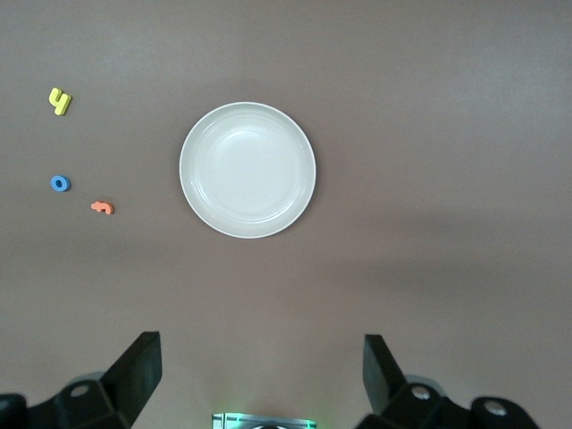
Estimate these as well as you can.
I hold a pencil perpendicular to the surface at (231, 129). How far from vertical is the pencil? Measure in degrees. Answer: 9°.
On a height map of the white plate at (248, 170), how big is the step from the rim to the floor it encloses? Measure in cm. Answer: 1.7 cm.
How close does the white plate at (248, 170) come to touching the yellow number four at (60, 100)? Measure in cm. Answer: 18.1 cm.
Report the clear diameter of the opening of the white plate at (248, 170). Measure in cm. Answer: 18.7 cm.
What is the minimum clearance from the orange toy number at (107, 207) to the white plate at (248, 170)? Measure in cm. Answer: 12.4 cm.
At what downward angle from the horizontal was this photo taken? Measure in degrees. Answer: 75°.
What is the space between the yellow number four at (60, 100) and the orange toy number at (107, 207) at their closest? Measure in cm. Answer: 13.4 cm.
